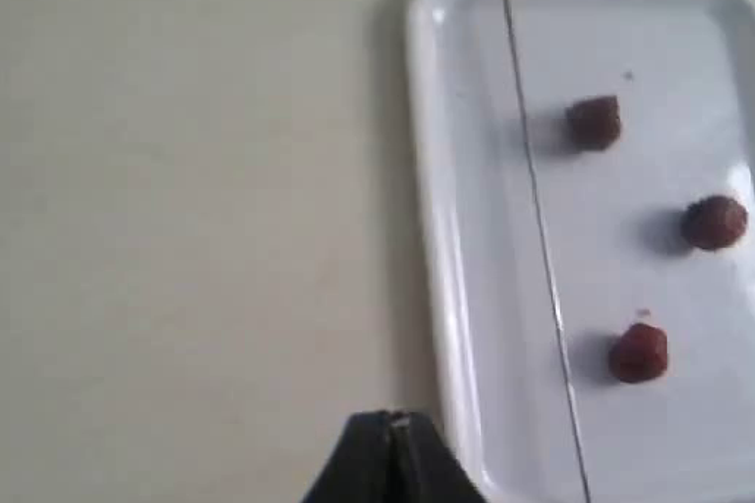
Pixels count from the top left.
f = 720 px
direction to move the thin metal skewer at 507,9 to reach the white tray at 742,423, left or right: right
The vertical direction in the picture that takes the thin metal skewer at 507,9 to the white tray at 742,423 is down.
